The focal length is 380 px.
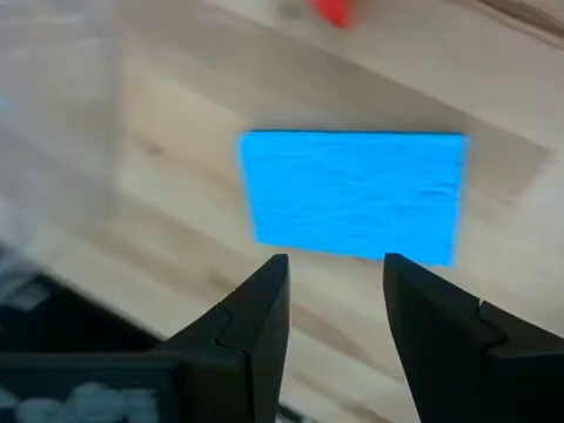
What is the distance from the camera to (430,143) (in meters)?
0.155

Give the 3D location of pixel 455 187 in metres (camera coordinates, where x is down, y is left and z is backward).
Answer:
(-0.010, -0.074, -0.158)

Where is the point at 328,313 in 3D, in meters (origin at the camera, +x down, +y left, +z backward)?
(0.066, -0.031, -0.248)

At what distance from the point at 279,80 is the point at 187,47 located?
51mm

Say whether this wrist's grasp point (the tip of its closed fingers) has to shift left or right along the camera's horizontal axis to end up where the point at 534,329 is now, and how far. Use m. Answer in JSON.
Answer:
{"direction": "right", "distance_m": 0.024}

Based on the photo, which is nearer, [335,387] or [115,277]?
[335,387]

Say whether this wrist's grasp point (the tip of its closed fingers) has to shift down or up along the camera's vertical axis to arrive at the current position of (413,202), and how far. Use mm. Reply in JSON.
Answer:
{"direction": "up", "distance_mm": 22}

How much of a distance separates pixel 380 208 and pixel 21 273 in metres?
0.346

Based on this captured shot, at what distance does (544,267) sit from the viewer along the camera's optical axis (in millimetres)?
172

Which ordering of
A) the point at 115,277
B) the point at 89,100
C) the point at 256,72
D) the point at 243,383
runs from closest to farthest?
the point at 243,383, the point at 256,72, the point at 89,100, the point at 115,277

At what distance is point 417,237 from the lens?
177 mm

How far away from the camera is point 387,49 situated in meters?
0.154

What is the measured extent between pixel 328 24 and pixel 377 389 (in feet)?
0.778

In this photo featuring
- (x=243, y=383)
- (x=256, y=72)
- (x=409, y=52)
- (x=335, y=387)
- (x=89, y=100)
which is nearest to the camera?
(x=243, y=383)

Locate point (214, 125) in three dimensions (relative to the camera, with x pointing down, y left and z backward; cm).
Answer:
(-4.7, 3.6, -20.9)

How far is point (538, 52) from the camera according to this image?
132 mm

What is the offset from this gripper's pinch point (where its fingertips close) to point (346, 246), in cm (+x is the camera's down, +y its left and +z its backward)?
(0.0, -1.5, -8.8)

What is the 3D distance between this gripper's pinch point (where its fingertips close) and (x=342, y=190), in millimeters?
80

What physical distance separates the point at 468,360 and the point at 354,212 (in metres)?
0.126

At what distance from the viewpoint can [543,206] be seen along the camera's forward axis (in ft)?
0.520

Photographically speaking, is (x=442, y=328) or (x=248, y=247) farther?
(x=248, y=247)

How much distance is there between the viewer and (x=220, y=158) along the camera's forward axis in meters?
0.219

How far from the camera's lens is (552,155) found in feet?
0.483

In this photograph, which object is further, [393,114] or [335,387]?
[335,387]

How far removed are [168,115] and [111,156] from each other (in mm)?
62

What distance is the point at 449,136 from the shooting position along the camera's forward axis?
0.153 meters

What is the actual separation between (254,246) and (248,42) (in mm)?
120
